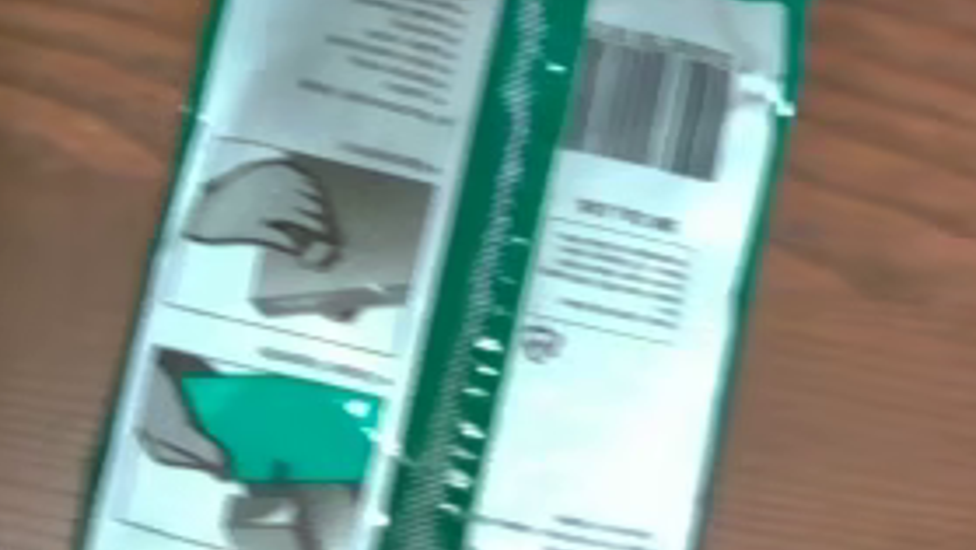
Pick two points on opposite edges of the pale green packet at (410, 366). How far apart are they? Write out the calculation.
Actual span ≈ 13.0 cm
Edges: (142, 303), (714, 439)
Span in pixels = √((714 − 142)² + (439 − 303)²) = 588 px
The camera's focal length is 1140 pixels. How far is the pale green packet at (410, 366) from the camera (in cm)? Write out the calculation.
Depth = focal length × actual span / span in pixels = 1140 × 13.0 / 588 = 25.2 cm
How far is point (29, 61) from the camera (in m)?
0.262
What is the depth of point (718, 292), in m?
0.258
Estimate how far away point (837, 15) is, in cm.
28.4
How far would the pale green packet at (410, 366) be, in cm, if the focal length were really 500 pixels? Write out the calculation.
Depth = focal length × actual span / span in pixels = 500 × 13.0 / 588 = 11.1 cm
